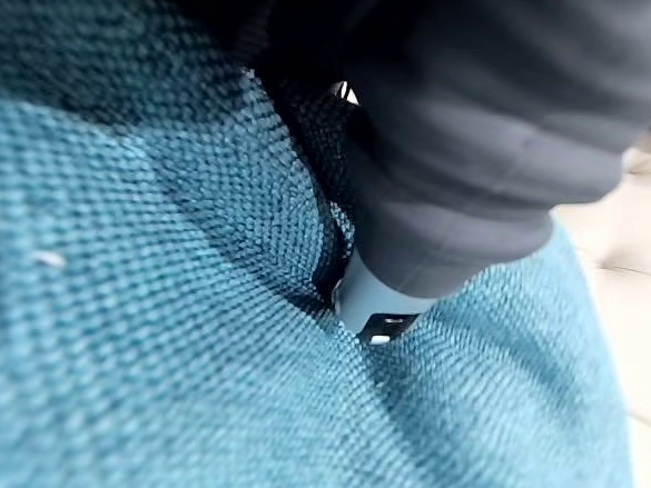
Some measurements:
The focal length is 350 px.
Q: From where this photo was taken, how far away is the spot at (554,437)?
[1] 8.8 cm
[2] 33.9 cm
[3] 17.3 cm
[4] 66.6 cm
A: [1] 8.8 cm
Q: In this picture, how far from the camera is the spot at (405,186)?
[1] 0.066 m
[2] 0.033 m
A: [1] 0.066 m
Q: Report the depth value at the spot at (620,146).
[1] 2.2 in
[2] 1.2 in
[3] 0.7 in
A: [1] 2.2 in
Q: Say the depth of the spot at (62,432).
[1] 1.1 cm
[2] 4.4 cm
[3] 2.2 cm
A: [2] 4.4 cm
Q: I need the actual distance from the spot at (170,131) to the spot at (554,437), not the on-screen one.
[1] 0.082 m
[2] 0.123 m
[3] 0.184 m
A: [2] 0.123 m
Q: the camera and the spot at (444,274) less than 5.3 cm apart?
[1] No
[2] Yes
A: [1] No
